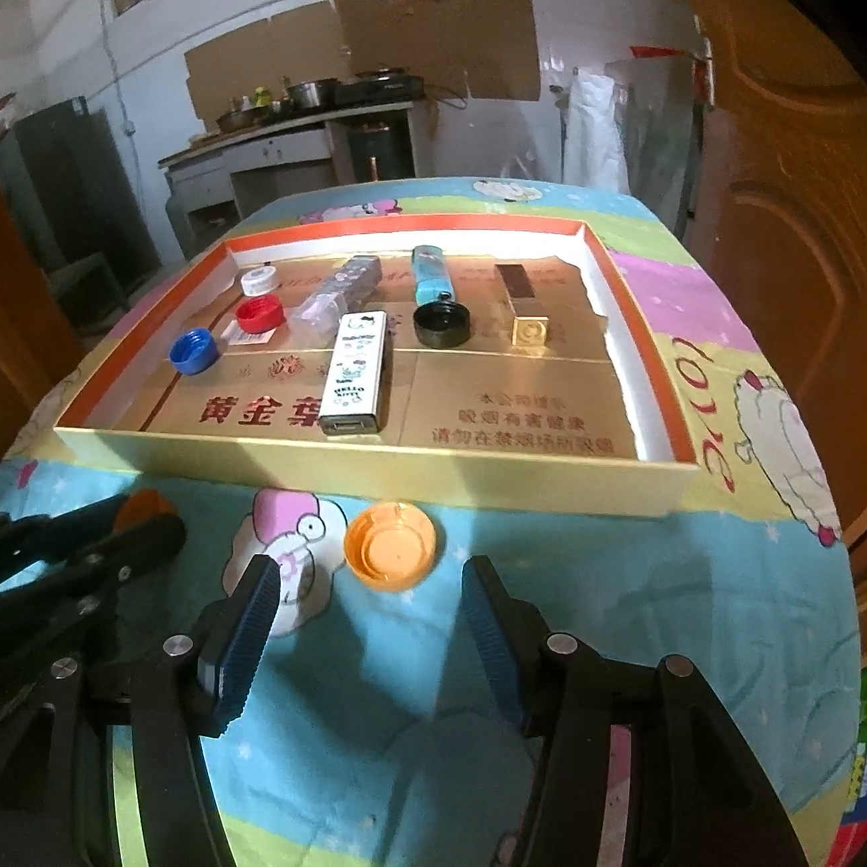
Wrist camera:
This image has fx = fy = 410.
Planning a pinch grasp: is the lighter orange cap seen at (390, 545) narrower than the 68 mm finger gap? Yes.
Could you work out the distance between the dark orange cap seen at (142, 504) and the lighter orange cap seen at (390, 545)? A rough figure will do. The lighter orange cap seen at (390, 545) lies at a distance from the dark orange cap seen at (142, 504) of about 105 mm.
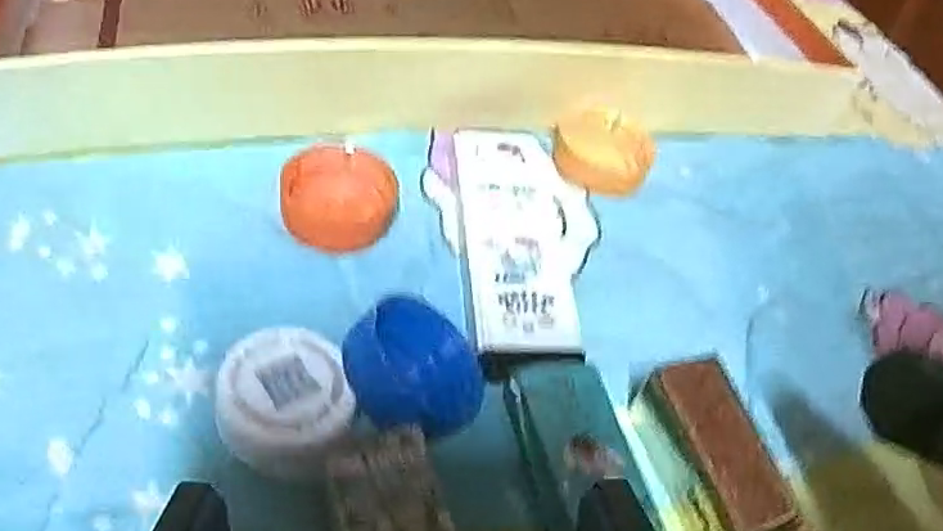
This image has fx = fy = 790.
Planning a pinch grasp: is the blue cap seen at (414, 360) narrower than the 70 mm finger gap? Yes.
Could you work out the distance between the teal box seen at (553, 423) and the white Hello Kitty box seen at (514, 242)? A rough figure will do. The white Hello Kitty box seen at (514, 242) lies at a distance from the teal box seen at (553, 423) of about 52 mm.
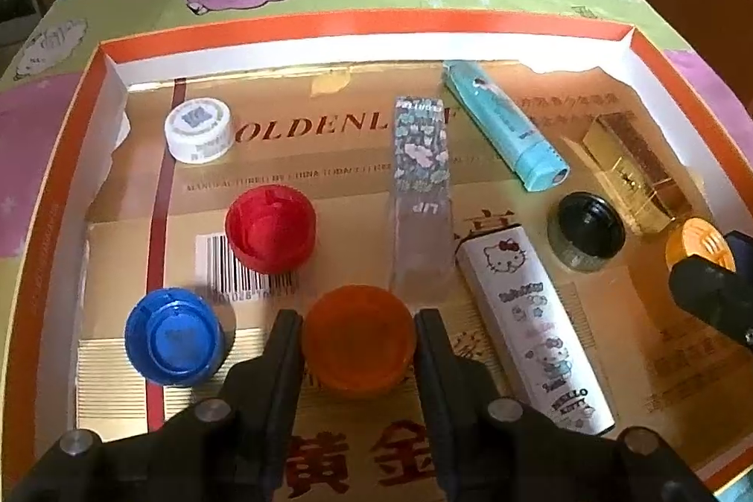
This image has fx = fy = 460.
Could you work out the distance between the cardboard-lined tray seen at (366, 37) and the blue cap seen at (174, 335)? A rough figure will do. The blue cap seen at (174, 335) lies at a distance from the cardboard-lined tray seen at (366, 37) of about 160 mm.
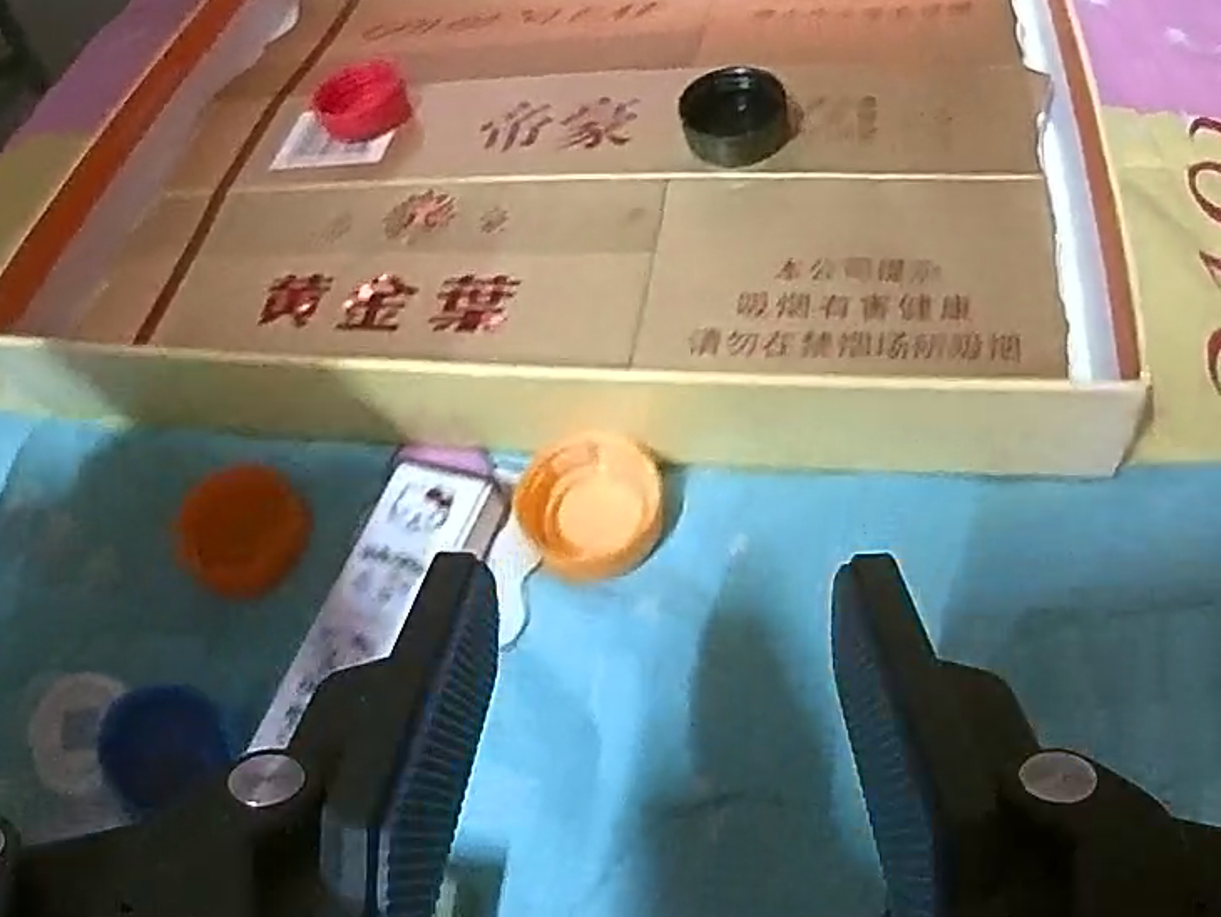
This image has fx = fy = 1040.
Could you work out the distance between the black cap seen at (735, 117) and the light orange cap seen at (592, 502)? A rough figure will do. The light orange cap seen at (592, 502) lies at a distance from the black cap seen at (735, 117) of about 117 mm.
